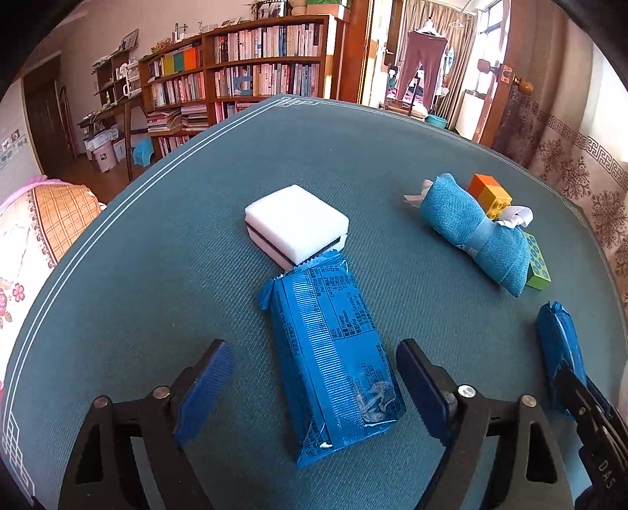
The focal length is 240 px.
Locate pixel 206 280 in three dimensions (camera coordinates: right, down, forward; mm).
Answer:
(-70, 3, 145)

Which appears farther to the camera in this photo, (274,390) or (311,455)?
(274,390)

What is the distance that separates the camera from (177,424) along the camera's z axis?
0.06 metres

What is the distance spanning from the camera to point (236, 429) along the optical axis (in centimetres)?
9.6

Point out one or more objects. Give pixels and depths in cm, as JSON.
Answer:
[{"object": "orange-and-yellow brick", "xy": [489, 192], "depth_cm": 18.3}, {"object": "white sponge", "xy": [296, 225], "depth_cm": 13.7}, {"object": "rolled blue cloth", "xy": [471, 232], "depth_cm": 15.1}, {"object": "blue snack packet", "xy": [329, 360], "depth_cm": 9.9}, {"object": "teal table", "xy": [156, 274], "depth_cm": 14.5}]

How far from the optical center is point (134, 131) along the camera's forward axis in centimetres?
150.9

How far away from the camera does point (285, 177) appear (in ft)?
0.71

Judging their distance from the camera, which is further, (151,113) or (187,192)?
(151,113)

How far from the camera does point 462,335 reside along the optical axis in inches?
5.09

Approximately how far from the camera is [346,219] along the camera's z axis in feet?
0.47

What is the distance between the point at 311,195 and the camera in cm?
15.3

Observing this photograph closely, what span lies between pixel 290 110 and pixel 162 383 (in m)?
0.43

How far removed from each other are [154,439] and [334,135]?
342 mm

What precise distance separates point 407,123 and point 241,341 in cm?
43.0

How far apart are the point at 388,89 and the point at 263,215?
3.18 metres

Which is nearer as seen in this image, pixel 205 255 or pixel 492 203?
pixel 205 255

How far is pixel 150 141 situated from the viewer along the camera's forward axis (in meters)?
1.60

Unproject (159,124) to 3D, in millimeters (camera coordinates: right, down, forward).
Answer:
(-1252, -1220, 1352)
